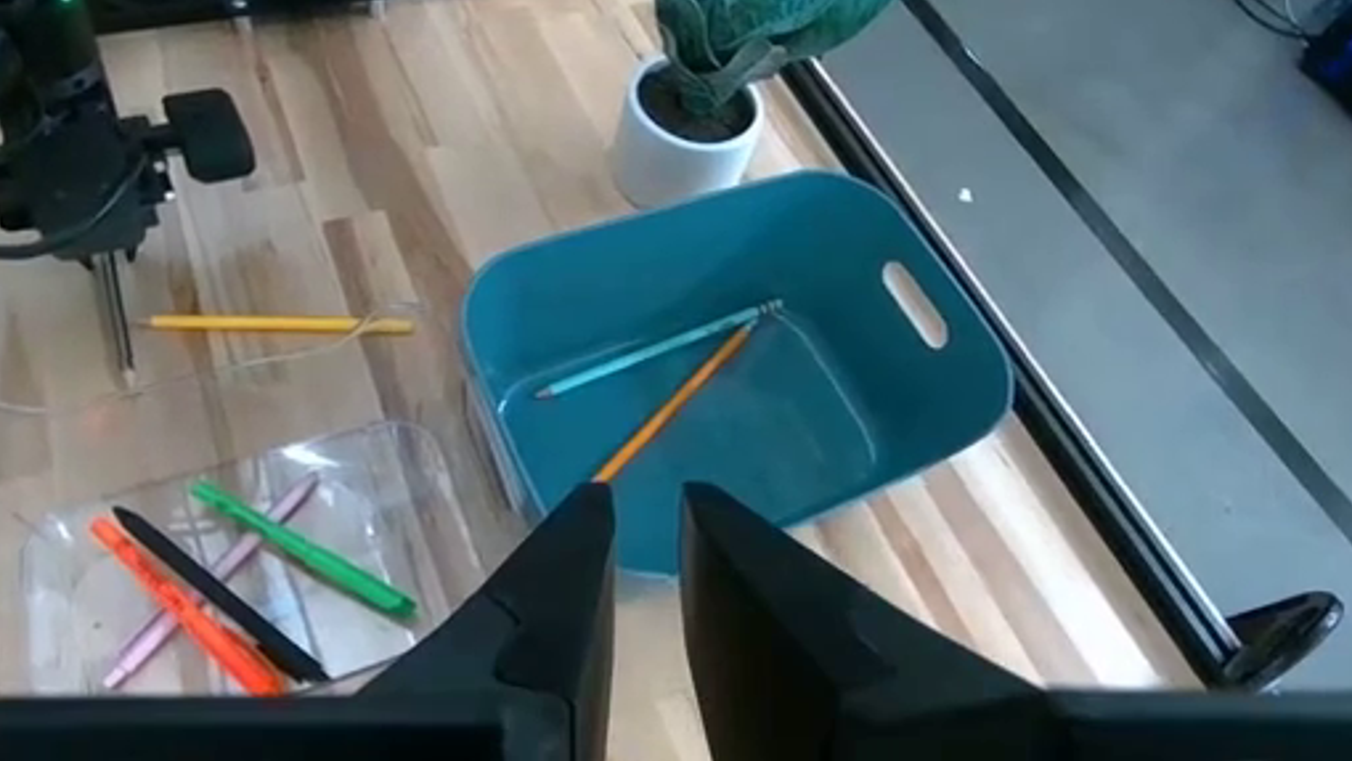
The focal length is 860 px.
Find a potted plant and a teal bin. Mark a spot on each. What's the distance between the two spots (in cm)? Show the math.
Potted plant: pixel (751, 19), depth: about 55.7 cm
Teal bin: pixel (852, 396), depth: about 57.4 cm
Difference in the image plane: about 25.5 cm
Depth difference = 57.4 - 55.7 = 1.7 cm
Total distance = sqrt(difference in the image plane^2 + depth difference^2) = sqrt(25.5^2 + 1.7^2) = 25.6 cm
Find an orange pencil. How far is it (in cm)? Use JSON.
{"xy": [221, 643], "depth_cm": 44.3}
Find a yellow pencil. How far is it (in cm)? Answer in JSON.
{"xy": [197, 324], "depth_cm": 53.4}
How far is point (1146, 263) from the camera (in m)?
1.96
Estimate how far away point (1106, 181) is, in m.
2.08
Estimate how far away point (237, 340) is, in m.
0.54
